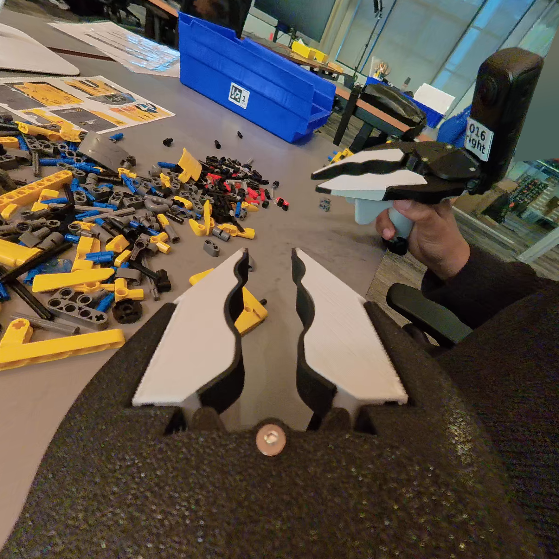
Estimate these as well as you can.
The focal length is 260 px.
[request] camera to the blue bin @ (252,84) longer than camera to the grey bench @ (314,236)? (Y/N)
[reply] Y.
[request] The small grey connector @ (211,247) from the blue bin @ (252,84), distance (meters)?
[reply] 0.420 m.
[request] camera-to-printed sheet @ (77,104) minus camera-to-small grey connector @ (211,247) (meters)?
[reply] 0.090 m.
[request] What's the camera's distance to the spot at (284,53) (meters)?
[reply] 2.896 m.
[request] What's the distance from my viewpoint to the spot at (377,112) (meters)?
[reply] 1.442 m.
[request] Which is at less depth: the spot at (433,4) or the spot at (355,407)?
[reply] The spot at (355,407).
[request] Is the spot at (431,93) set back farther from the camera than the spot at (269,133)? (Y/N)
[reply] Y.
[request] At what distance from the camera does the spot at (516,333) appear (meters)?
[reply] 0.211 m.
